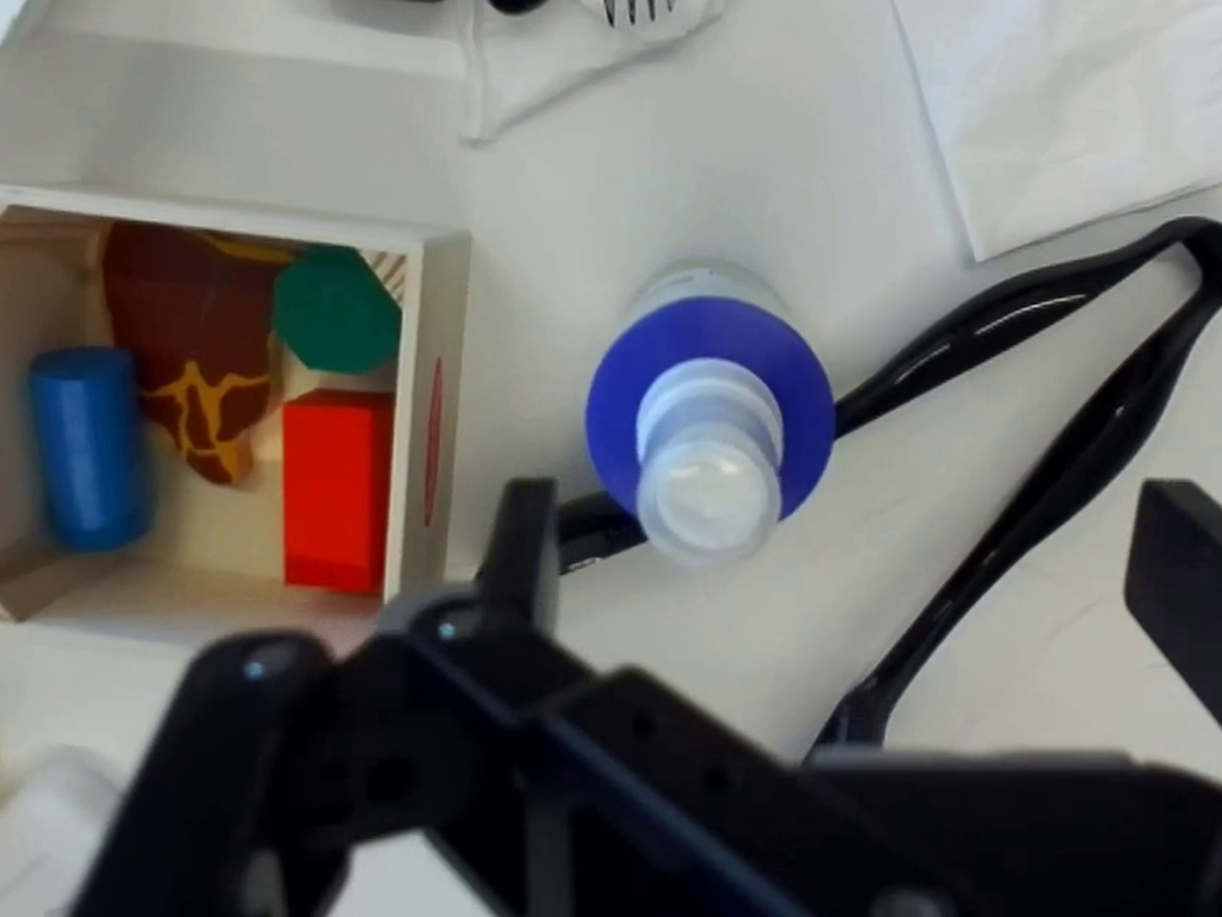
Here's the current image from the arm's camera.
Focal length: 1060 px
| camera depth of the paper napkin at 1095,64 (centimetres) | 33 |
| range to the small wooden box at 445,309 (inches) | 13 |
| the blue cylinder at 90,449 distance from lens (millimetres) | 334 |
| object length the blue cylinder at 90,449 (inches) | 3 |
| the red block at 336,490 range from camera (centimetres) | 33 |
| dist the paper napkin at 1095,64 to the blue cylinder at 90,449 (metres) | 0.34 |
